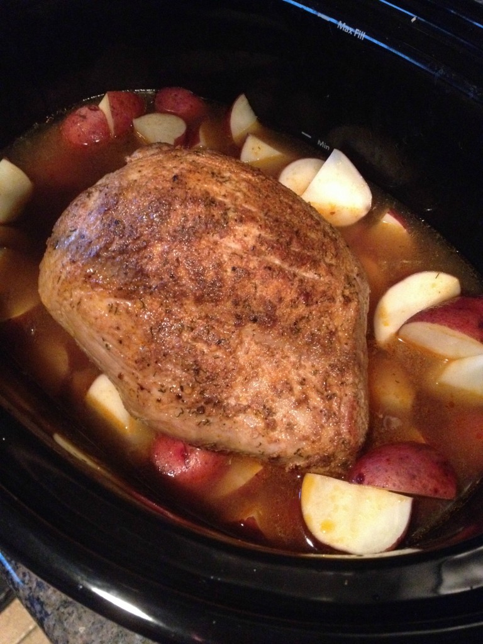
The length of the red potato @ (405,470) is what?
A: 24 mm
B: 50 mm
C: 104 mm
B
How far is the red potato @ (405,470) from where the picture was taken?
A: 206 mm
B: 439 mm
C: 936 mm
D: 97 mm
B
